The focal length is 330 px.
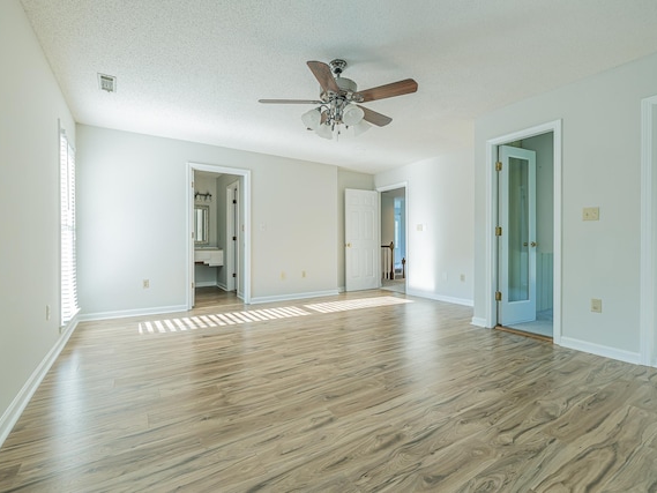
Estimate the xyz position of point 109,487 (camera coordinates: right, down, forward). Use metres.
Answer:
(-0.92, 1.01, 1.35)

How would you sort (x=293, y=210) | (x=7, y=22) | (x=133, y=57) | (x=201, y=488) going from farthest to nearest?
(x=293, y=210) → (x=133, y=57) → (x=7, y=22) → (x=201, y=488)

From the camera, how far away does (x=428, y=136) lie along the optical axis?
467 cm

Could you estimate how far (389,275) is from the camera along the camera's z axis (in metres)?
9.03

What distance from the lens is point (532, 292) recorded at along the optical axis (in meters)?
4.33

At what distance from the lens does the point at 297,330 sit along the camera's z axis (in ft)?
12.6

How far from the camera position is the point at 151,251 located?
4.63 m

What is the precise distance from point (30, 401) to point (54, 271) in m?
1.25

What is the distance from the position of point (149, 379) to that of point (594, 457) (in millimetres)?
2743

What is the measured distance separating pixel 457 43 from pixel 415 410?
259 cm

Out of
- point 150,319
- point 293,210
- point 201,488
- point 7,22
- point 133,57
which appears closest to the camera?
point 201,488

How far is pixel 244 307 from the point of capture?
16.9 feet

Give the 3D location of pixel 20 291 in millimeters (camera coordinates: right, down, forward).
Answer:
(-1964, 286, 2053)

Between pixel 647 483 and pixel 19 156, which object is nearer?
pixel 647 483

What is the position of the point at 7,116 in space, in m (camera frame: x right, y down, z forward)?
(-1.87, -0.76, 1.87)

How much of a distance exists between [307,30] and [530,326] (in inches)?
156

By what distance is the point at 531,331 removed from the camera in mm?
3755

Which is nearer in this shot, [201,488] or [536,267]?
[201,488]

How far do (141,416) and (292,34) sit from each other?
2700 mm

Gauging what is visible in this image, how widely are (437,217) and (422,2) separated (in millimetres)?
4152

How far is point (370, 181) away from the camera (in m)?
7.27

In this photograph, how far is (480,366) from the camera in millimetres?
2742

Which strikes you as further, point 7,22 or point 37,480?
point 7,22
